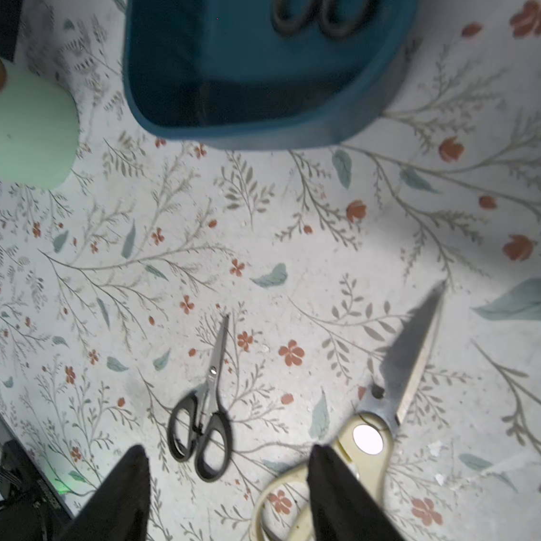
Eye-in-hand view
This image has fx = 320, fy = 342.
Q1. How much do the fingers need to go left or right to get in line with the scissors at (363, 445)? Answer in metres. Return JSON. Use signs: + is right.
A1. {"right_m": 0.072}

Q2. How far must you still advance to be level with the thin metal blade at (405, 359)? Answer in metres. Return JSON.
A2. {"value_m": 0.076}

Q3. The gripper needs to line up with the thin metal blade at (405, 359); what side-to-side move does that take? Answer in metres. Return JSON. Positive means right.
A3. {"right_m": 0.092}

